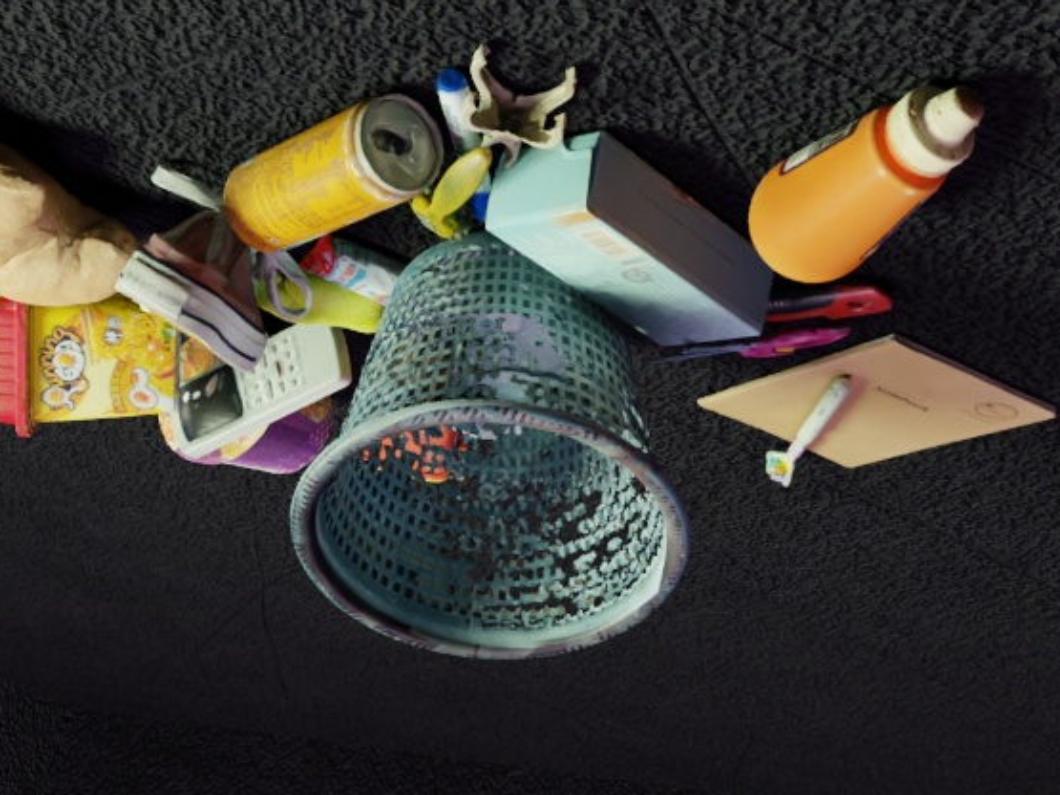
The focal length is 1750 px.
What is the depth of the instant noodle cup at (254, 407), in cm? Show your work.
Edges: (168, 446), (348, 353)
Real span across the view ≈ 15.6 cm
Apparent span = √((348 - 168)² + (446 - 353)²) = 203 px
Depth = focal length · real span / apparent span = 1750 · 15.6 / 203 = 134.5 cm
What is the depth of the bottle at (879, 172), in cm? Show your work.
Edges: (773, 271), (962, 86)
Real span across the view ≈ 13.0 cm
Apparent span = √((962 - 773)² + (271 - 86)²) = 264 px
Depth = focal length · real span / apparent span = 1750 · 13.0 / 264 = 86.2 cm
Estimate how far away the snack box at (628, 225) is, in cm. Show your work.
Edges: (506, 165), (760, 335)
Real span across the view ≈ 17.3 cm
Apparent span = √((760 - 506)² + (335 - 165)²) = 306 px
Depth = focal length · real span / apparent span = 1750 · 17.3 / 306 = 98.9 cm
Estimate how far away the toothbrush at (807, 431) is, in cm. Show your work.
Edges: (846, 374), (772, 481)
Real span across the view ≈ 9.2 cm
Apparent span = √((846 - 772)² + (481 - 374)²) = 130 px
Depth = focal length · real span / apparent span = 1750 · 9.2 / 130 = 123.8 cm
